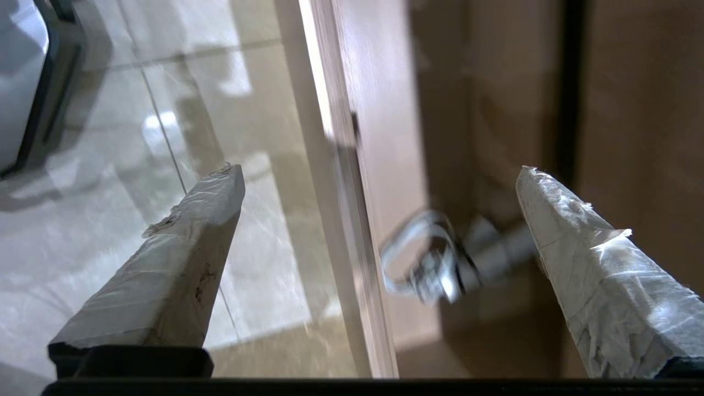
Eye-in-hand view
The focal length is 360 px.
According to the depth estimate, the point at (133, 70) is 22.7 inches from the camera.
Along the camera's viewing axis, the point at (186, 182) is 25.7 inches out.
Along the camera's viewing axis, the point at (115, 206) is 25.2 inches out.
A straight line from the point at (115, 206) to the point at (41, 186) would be 4.5 inches long.
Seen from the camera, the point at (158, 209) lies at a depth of 25.9 inches.
